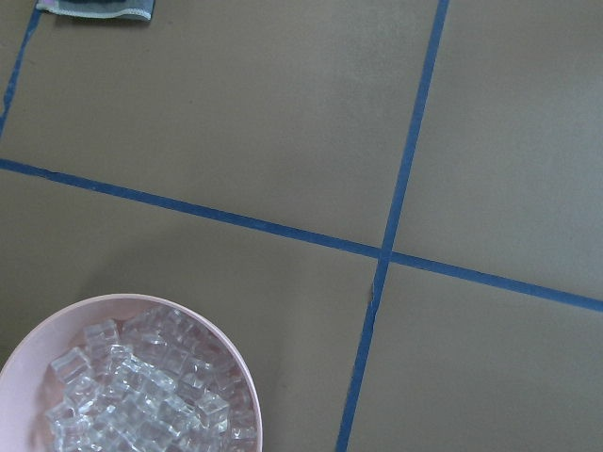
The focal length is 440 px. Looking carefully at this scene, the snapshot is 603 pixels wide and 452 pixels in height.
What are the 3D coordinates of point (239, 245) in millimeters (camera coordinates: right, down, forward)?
(-60, 20, 417)

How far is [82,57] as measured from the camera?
443mm

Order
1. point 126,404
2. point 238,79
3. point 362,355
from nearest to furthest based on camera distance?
1. point 126,404
2. point 362,355
3. point 238,79

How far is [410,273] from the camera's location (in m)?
0.408

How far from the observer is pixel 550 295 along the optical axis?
40.2 centimetres

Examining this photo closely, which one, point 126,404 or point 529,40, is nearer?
point 126,404

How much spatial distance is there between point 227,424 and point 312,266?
152 millimetres

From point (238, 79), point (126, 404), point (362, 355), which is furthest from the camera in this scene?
point (238, 79)

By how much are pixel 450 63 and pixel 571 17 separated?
12.9 centimetres

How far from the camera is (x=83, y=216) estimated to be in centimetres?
42.6

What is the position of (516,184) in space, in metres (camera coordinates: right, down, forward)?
(0.203, -0.038, 0.413)

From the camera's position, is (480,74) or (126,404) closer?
(126,404)

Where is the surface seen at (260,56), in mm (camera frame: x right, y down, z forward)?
(-42, -169, 436)

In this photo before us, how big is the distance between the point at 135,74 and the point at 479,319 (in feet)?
1.346

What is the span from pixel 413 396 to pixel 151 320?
242mm

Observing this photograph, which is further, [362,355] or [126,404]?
[362,355]

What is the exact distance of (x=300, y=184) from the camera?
16.58 inches

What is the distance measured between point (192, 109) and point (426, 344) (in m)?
0.318

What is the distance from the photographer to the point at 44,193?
1.410 ft

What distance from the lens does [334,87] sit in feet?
1.410

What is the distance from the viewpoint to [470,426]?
39.3 centimetres

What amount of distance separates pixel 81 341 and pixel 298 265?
0.198 metres

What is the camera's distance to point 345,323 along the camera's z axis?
1.332 feet
